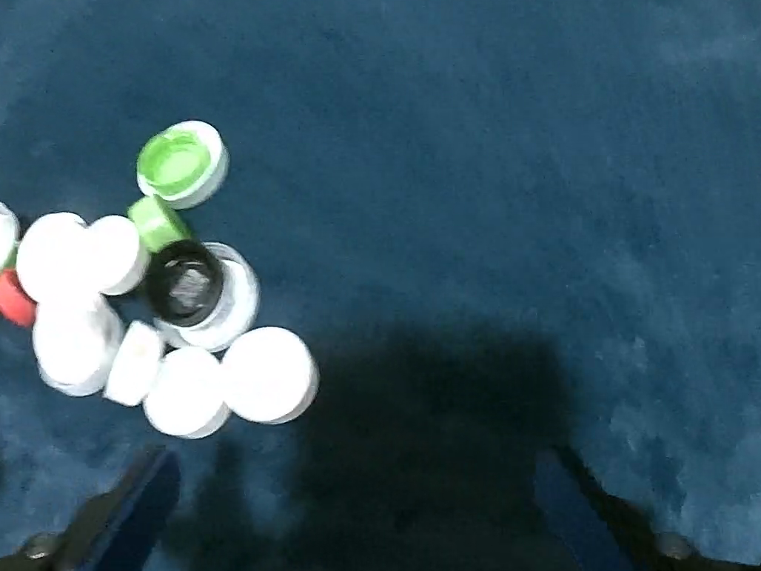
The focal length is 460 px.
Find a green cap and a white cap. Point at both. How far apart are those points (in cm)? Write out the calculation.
Green cap: pixel (158, 224), depth: about 15.3 cm
White cap: pixel (269, 371), depth: about 14.2 cm
Offset across the image: about 7.0 cm
Depth offset = 15.3 - 14.2 = 1.1 cm
Total distance = sqrt(offset across the image^2 + depth offset^2) = sqrt(7.0^2 + 1.1^2) = 7.1 cm
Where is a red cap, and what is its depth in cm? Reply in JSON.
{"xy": [10, 298], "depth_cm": 15.3}
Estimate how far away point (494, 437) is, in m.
0.143
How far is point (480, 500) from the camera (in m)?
0.140
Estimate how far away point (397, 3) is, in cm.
18.5
